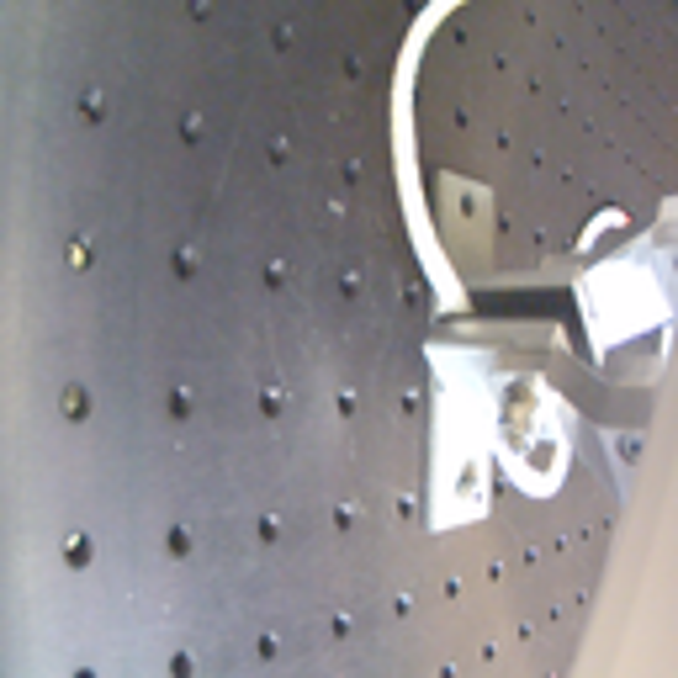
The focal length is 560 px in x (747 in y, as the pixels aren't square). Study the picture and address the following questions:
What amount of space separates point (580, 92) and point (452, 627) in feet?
0.62

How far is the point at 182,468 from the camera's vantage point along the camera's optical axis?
12.5cm

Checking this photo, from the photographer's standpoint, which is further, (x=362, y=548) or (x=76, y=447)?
(x=362, y=548)

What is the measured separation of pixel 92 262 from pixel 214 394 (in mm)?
37

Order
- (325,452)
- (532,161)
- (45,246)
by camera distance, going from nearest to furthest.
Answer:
(45,246) < (325,452) < (532,161)

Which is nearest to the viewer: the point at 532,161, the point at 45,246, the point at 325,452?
the point at 45,246

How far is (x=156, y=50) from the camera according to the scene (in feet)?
0.40

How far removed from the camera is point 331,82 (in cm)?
15.3

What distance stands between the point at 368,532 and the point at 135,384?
0.244ft

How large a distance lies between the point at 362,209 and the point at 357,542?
7.1 centimetres

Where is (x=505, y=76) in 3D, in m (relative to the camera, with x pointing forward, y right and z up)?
(0.204, 0.066, 0.078)

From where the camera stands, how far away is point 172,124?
0.12m

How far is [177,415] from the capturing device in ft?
0.41

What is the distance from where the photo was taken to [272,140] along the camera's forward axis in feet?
0.46

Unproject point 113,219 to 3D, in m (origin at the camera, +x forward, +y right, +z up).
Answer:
(0.117, -0.049, 0.020)

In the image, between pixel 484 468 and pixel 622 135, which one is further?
pixel 622 135

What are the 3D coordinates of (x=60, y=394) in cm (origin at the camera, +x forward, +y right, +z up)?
(10.9, -5.8, -0.8)

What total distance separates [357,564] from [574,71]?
0.20m

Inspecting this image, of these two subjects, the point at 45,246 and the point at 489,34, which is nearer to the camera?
the point at 45,246

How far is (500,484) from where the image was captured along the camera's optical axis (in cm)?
19.6

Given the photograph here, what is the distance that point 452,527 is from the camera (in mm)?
180

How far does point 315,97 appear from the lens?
150 millimetres

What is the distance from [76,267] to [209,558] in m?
0.06
